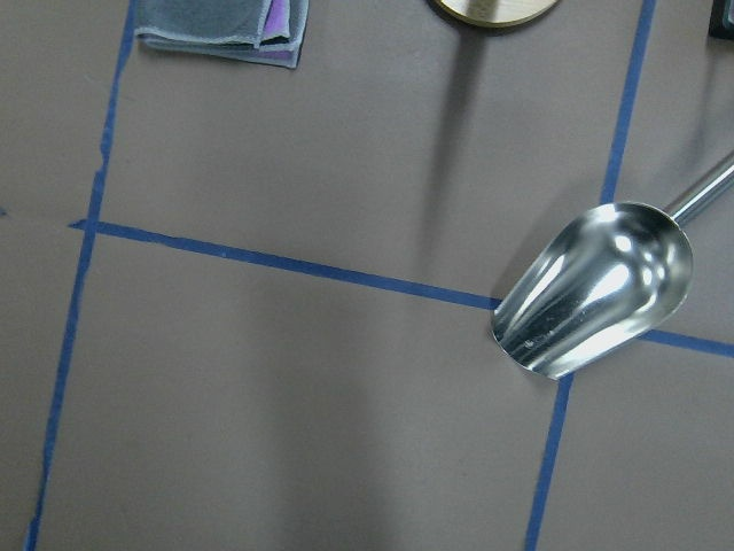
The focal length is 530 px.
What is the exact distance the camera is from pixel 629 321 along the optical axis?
38.7 cm

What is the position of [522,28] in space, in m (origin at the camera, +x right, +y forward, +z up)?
(0.120, 0.413, 0.191)

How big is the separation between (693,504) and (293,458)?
318 millimetres

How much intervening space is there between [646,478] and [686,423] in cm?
5.3

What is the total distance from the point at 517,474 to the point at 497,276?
15.9cm

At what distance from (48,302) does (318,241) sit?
0.230 m

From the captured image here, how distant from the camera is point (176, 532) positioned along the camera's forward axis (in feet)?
1.431

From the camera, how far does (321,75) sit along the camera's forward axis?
422 millimetres

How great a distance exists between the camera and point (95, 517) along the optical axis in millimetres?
439

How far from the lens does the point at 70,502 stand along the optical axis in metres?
0.440

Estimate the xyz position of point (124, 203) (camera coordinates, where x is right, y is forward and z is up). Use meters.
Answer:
(-0.199, 0.432, 0.057)

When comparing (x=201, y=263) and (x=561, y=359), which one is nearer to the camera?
(x=561, y=359)

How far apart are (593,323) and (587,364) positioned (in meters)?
0.042

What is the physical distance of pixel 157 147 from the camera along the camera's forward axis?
0.430 meters

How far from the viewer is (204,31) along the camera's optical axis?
16.28 inches

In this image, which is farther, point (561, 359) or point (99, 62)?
point (99, 62)

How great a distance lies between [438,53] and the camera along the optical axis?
1.367 ft

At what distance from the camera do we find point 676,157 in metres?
0.409

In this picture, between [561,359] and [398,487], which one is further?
[398,487]

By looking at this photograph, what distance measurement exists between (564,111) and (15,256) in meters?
0.460

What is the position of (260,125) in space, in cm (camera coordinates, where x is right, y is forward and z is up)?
(-8.6, 42.5, 11.9)
